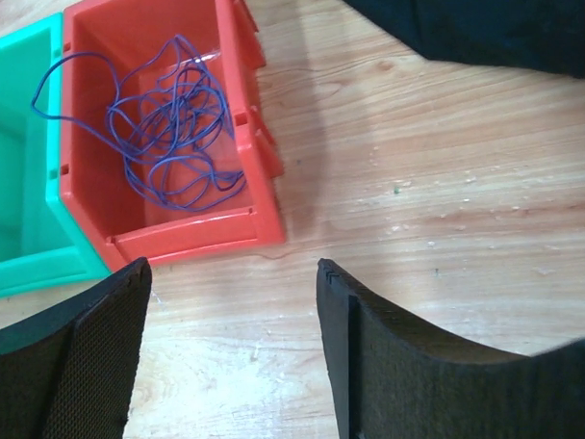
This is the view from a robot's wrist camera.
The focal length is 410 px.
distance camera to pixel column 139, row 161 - 30 cm.
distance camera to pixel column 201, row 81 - 31 cm.
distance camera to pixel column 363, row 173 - 27 cm.
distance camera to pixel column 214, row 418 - 26 cm.
